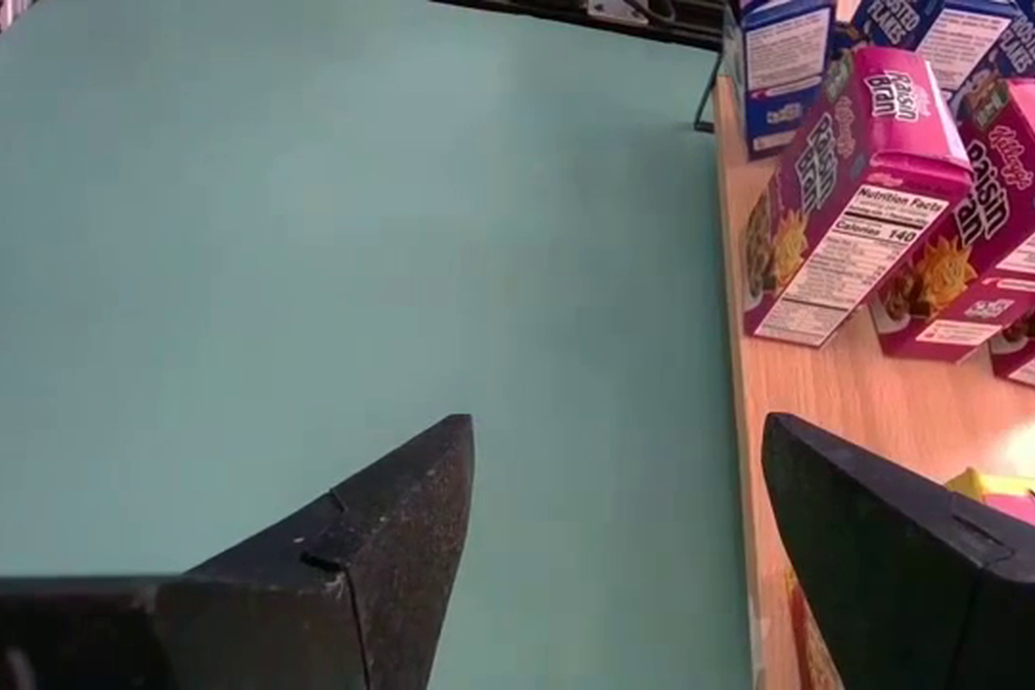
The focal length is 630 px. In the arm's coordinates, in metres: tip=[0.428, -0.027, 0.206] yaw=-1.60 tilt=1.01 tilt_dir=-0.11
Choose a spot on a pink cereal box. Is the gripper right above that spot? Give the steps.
Pink cereal box: at (871, 179)
Where the gripper would land: (537, 658)
Gap right in the image ≈ 0.105 m
Gap up in the image ≈ 0.137 m
Image right, in the arm's axes = (cos(yaw), sin(yaw)) = (cos(-1.60), sin(-1.60)) = (-0.029, -1.000)
Image up, in the arm's axes = (-sin(yaw), cos(yaw)) = (1.000, -0.029)
Move = gap right · image right + gap up · image up = 0.105 · (-0.029, -1.000) + 0.137 · (1.000, -0.029) = (0.134, -0.109) m
Target = tip + move = (0.428, -0.027) + (0.134, -0.109) = (0.562, -0.136) m
Distance to move = √(0.134² + (-0.109)²) = 0.173 m
Lined up (within 0.02 m)? 0.173 ≥ 0.02, so no
